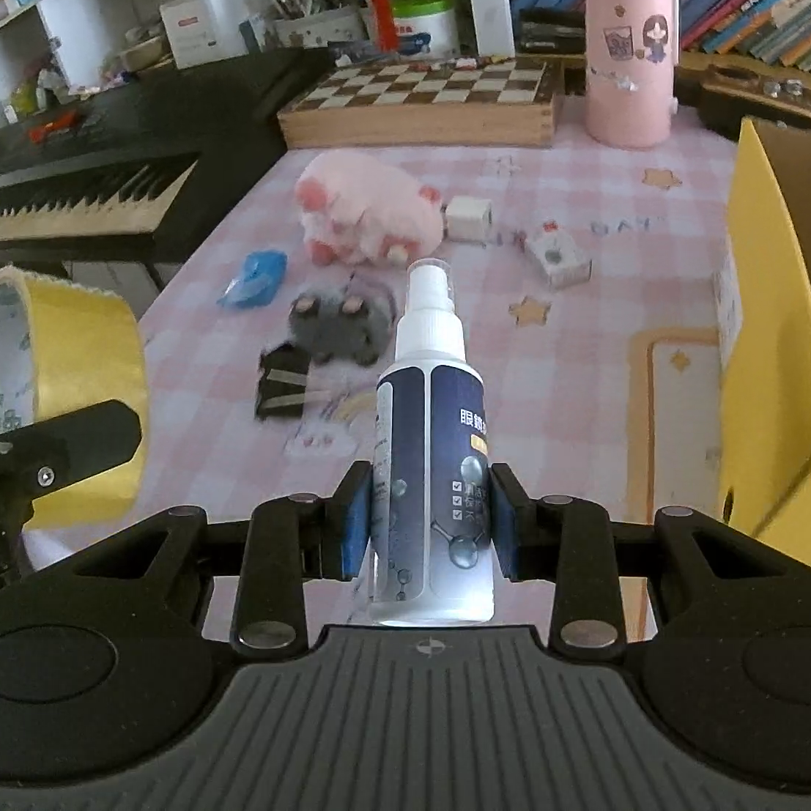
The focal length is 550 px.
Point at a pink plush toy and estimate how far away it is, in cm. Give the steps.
Position in the image: (363, 210)
Endpoints: (300, 206), (440, 209)
Apparent size = sqrt((440 - 300)^2 + (209 - 206)^2) = 140 px
Physical size: about 9.3 cm
Distance from the camera = focal length * physical size / apparent size = 550 * 9.3 / 140 = 36.5 cm
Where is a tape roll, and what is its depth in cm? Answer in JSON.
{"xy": [50, 346], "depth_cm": 12.7}
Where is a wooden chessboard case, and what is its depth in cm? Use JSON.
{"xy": [453, 101], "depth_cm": 47.2}
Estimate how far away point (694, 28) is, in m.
0.524
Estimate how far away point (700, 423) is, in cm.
25.9
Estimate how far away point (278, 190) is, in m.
0.496
